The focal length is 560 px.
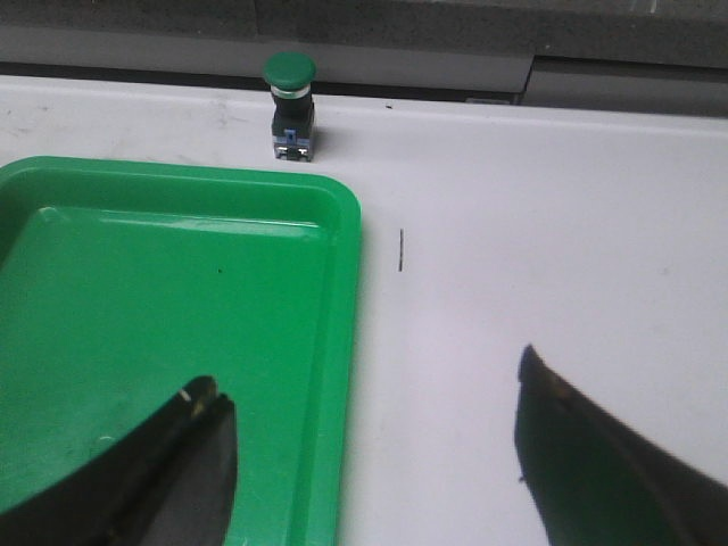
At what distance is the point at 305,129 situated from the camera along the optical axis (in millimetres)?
426

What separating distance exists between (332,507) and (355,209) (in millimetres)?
191

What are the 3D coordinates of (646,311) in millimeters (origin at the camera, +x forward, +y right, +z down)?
(377, 191, 34)

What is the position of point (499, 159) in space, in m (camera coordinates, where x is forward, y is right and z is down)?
(0.457, 0.114, -0.081)

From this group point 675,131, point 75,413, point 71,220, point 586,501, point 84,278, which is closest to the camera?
point 586,501

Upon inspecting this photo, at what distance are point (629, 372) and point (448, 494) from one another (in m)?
0.140

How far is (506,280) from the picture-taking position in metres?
0.388

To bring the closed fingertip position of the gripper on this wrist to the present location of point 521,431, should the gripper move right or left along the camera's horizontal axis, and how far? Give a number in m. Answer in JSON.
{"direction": "right", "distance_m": 0.029}

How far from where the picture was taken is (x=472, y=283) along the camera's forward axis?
38.5cm

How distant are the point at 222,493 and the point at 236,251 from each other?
295 mm

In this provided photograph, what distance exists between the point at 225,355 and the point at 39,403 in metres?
0.106

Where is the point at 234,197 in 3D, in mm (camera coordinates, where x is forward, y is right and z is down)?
(397, -89, -44)

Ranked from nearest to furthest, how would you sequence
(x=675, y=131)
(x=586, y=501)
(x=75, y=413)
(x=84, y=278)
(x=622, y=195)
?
(x=586, y=501) < (x=75, y=413) < (x=84, y=278) < (x=622, y=195) < (x=675, y=131)

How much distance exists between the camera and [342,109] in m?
0.488

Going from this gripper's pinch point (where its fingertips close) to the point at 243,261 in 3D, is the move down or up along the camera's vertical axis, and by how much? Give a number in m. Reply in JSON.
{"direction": "up", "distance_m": 0.031}

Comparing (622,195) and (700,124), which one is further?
(700,124)

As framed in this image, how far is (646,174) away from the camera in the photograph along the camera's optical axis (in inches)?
17.83

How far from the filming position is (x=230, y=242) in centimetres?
39.6

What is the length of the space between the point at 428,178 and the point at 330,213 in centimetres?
9.5

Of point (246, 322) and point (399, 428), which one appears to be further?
point (246, 322)

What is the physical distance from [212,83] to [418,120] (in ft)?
0.615

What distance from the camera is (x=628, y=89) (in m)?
0.484

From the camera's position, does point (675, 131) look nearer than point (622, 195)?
No

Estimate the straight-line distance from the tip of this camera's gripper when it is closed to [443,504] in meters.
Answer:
0.213

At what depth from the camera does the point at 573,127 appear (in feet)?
1.584

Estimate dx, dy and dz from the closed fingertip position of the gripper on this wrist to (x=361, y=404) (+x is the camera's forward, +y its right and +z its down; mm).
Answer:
(214, -3, 53)

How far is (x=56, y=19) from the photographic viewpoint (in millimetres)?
445
